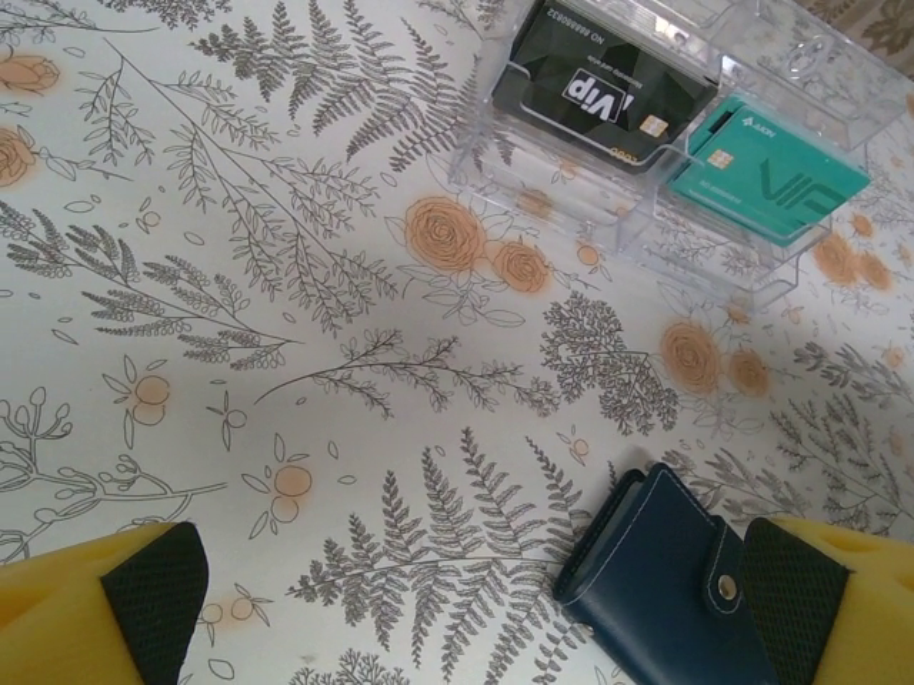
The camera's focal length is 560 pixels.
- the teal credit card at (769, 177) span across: 5.4 centimetres.
